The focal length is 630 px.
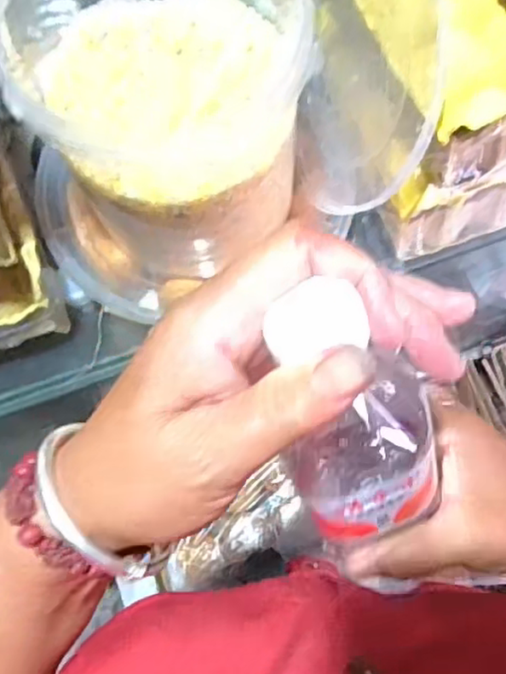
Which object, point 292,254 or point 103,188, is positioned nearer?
point 292,254

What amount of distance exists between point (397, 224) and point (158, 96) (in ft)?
0.62

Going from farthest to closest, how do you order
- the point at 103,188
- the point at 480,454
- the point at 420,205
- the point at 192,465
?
1. the point at 420,205
2. the point at 103,188
3. the point at 480,454
4. the point at 192,465

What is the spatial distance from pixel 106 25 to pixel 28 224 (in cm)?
13.9

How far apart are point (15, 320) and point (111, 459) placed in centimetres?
30.1

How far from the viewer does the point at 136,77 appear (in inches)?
17.35

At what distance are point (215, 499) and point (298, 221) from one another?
35.4 cm

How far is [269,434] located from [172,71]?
325 millimetres

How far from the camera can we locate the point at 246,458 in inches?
7.36

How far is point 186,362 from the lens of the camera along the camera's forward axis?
194 millimetres

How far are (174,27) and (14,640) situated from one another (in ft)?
1.24

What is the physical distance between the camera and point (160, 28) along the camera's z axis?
449mm

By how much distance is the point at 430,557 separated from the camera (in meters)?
0.27

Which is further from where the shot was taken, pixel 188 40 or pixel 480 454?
pixel 188 40

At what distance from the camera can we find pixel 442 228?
51.7 cm

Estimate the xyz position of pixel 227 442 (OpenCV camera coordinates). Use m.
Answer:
(-0.008, 0.032, 0.187)

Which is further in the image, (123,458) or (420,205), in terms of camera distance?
(420,205)

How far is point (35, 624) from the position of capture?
23.7 cm

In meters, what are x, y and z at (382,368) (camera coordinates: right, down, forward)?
(0.045, 0.011, 0.216)

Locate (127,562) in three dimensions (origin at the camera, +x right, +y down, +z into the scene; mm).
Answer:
(-45, 81, 219)

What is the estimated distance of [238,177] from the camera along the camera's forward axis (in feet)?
1.34

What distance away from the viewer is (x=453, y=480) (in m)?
0.28

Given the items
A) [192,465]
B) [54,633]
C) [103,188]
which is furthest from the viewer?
[103,188]
